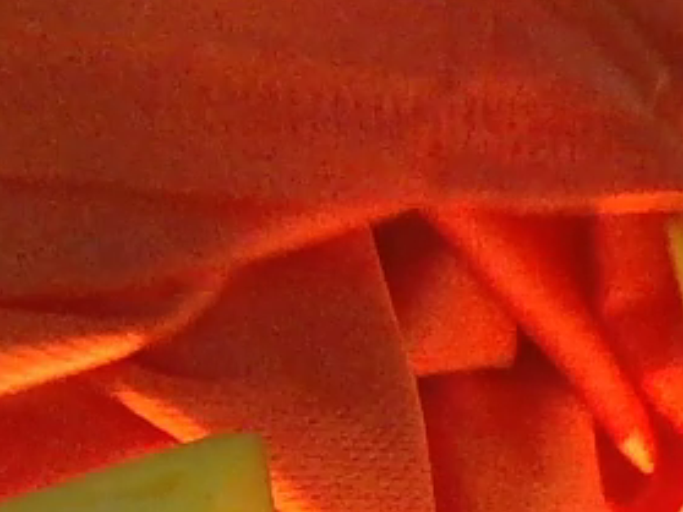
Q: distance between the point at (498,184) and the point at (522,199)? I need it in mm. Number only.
4
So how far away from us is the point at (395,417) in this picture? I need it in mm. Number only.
134
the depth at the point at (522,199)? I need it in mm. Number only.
143
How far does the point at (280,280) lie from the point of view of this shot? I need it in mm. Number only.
141
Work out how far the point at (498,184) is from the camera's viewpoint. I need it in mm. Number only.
142
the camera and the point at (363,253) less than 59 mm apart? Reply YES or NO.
NO
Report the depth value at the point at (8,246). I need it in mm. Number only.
131
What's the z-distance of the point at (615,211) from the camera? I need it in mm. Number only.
149
